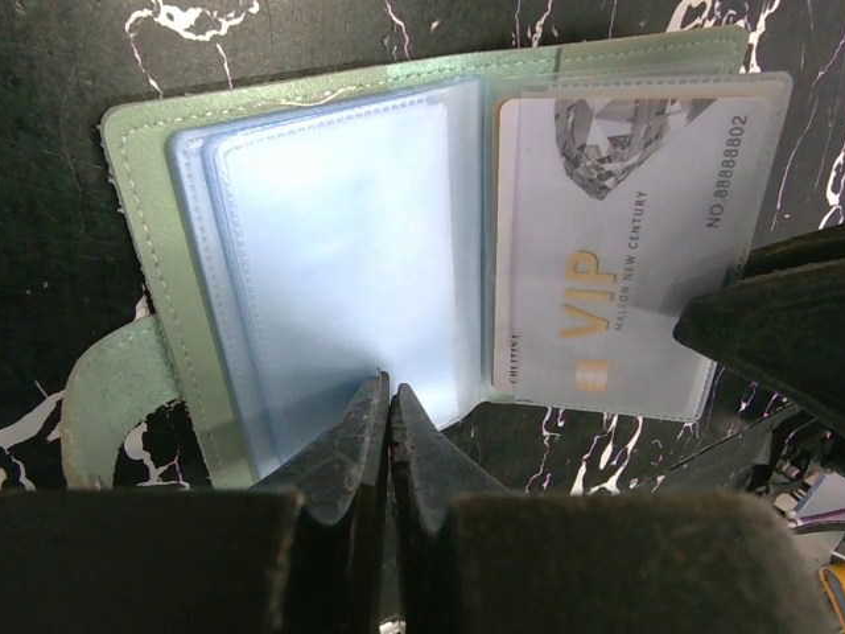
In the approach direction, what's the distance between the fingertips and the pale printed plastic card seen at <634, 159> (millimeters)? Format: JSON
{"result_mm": 24}
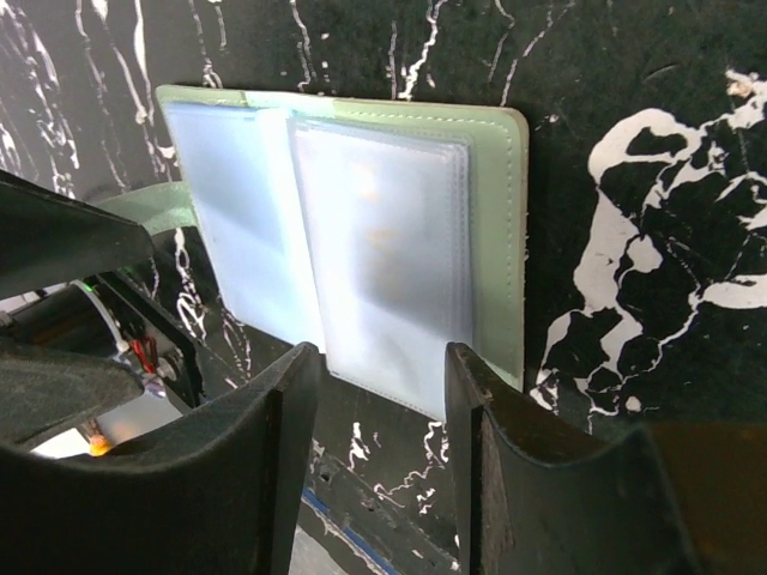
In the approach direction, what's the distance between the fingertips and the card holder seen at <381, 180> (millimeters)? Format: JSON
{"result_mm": 35}
